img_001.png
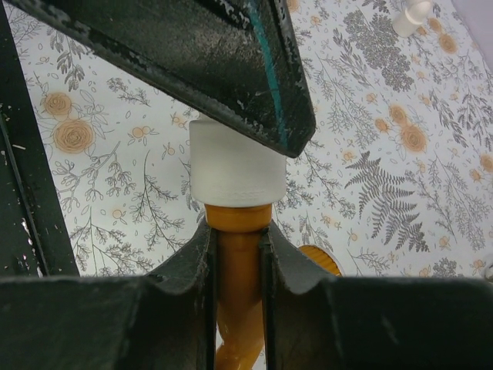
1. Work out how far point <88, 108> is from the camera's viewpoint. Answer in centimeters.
32.9 cm
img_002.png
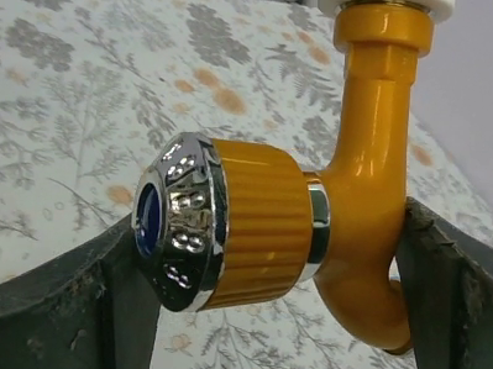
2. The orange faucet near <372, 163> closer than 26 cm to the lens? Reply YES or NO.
YES
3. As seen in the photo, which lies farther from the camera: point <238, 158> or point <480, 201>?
point <480, 201>
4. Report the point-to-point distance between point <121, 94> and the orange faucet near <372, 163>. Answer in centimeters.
39.5 cm
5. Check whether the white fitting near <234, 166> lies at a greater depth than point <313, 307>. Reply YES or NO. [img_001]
YES
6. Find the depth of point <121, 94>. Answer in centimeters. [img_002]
47.8 cm
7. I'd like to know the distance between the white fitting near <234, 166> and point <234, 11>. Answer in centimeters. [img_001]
4.6 cm
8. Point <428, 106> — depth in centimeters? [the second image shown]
73.1 cm
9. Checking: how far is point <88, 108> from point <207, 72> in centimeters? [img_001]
30.6 cm
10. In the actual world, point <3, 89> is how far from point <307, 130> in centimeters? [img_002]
32.3 cm
